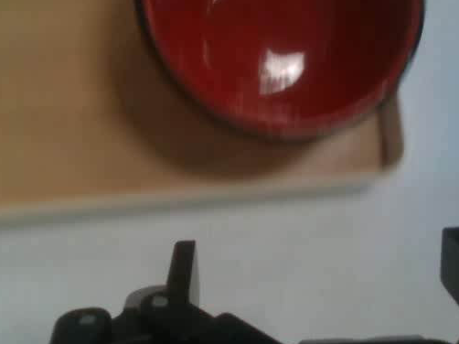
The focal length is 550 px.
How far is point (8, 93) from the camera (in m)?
0.330
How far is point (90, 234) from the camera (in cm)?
32.3
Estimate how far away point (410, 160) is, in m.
0.358
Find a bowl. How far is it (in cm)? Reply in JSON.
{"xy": [288, 36], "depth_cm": 33.2}
